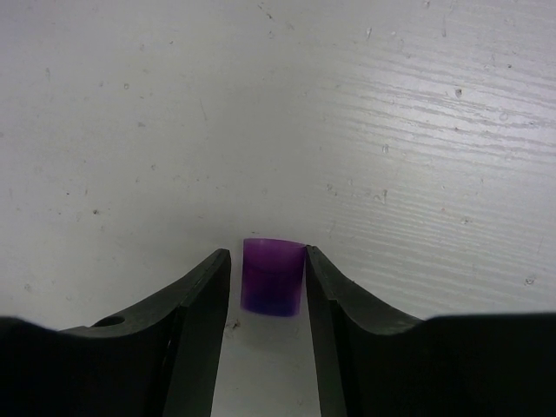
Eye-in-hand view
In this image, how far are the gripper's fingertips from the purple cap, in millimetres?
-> 7 millimeters
